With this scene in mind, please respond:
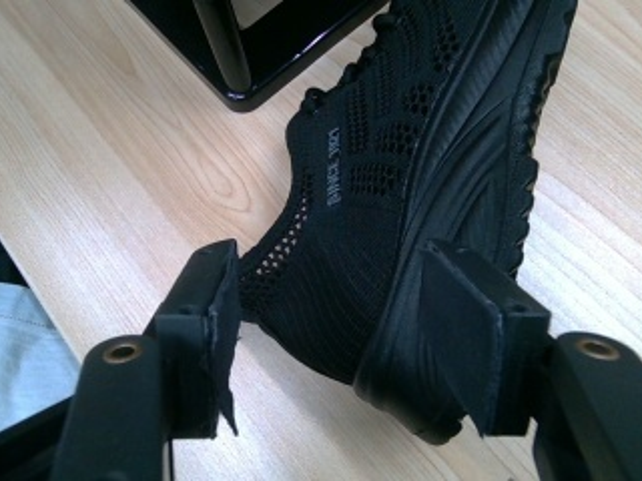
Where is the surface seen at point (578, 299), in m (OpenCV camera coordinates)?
(0.121, 0.028, 0.213)

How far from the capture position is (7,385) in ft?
0.877

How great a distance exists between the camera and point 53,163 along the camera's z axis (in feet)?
0.818

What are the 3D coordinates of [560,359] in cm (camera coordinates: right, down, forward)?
(3.6, 1.8, 6.8)

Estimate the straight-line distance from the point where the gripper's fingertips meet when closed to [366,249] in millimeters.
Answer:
46

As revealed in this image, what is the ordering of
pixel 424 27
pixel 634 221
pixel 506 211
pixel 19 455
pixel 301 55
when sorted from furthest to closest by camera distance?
pixel 301 55
pixel 634 221
pixel 424 27
pixel 506 211
pixel 19 455

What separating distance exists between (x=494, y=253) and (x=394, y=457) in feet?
0.378

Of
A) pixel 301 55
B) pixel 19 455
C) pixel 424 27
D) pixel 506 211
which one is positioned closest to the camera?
pixel 19 455

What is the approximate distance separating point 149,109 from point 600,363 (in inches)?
10.15

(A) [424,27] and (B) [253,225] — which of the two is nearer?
(A) [424,27]

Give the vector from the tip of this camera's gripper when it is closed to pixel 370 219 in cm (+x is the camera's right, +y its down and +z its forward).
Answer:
(1.5, -1.4, 4.5)

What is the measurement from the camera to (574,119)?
23.9 centimetres

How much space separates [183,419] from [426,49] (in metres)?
0.154

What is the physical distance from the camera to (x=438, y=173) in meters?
0.147

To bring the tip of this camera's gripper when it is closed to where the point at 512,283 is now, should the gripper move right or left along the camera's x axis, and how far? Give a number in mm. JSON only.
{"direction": "right", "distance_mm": 33}

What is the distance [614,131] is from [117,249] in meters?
0.272

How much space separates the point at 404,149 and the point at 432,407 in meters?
0.087

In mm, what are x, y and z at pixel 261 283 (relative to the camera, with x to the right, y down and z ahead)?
(-25, 18, 184)

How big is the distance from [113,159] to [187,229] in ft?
0.217

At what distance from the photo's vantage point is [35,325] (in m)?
0.289

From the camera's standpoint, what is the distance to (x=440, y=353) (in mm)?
94

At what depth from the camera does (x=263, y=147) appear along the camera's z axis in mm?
245

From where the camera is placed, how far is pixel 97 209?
0.786ft

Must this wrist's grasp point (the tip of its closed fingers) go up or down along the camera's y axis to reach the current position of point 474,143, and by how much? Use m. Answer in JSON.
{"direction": "up", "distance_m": 0.039}

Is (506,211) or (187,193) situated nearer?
(506,211)

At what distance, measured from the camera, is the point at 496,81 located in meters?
0.150

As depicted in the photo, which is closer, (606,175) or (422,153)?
(422,153)
